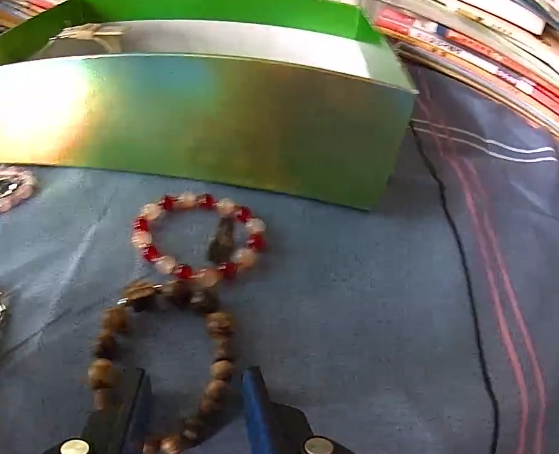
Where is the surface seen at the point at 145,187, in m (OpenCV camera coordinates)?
(-0.070, -0.022, 0.186)

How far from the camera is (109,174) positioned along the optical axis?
0.625 ft

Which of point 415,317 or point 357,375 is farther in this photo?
point 415,317

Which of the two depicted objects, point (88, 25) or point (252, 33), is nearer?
point (88, 25)

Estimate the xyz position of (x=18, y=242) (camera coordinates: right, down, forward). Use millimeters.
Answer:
(-129, 4, 151)

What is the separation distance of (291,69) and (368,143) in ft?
0.159

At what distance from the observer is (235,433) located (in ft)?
0.357

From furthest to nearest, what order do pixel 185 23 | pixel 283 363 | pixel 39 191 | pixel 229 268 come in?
pixel 185 23
pixel 39 191
pixel 229 268
pixel 283 363

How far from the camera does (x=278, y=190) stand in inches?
7.52

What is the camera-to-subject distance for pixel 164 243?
0.162 meters

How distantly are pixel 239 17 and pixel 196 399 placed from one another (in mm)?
313

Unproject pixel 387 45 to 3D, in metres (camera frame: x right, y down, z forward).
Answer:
(0.067, -0.106, 0.192)

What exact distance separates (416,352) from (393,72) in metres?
0.135

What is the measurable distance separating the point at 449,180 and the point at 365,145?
0.098m

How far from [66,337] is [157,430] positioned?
0.176ft

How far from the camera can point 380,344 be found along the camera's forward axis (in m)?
0.142

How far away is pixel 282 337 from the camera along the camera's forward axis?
138 mm

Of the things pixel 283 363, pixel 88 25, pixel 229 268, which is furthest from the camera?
pixel 88 25

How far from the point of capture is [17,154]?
0.182 metres

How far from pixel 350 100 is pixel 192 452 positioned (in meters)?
0.148

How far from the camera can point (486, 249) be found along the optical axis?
19.3cm

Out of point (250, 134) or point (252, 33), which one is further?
point (252, 33)

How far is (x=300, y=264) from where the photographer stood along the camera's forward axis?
0.164 m
